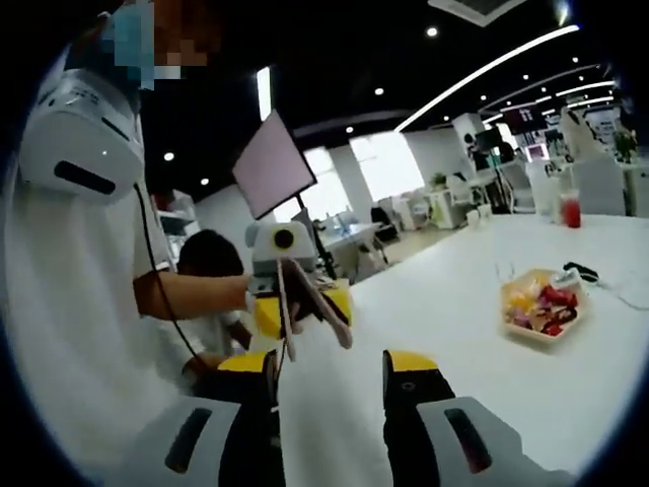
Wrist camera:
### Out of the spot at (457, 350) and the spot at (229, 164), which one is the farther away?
It's the spot at (229, 164).

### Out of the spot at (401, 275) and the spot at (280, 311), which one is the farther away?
It's the spot at (401, 275).

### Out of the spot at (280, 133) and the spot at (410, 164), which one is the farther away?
It's the spot at (410, 164).

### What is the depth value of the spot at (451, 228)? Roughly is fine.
Approximately 3466 mm.

